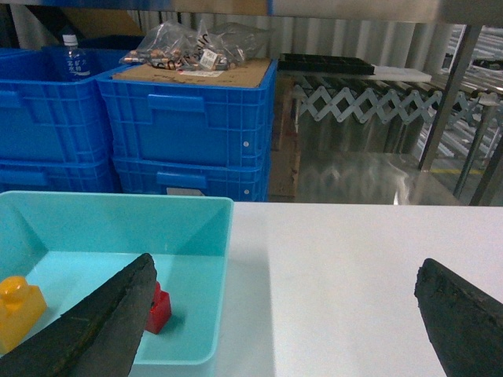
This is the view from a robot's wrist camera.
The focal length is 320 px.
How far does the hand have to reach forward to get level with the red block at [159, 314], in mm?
Approx. 159 mm
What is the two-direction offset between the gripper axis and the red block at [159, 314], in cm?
11.6 cm to the left; 21.9 cm down
